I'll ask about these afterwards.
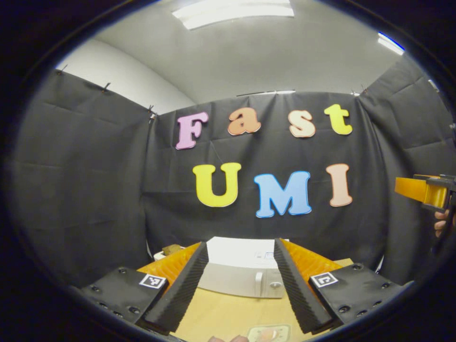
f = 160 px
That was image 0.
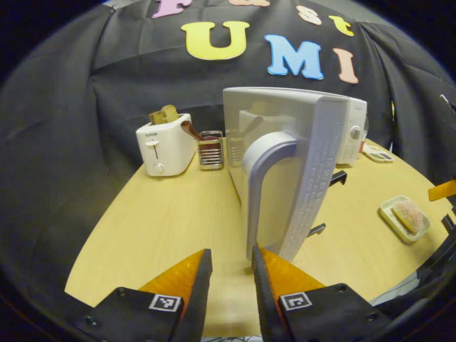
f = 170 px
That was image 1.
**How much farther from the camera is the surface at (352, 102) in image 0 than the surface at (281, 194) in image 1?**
0.726m.

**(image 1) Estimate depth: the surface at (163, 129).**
Approx. 0.439m.

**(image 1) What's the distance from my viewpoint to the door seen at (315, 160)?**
Approx. 0.110m.

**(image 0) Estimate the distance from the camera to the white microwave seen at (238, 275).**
Approx. 0.457m.

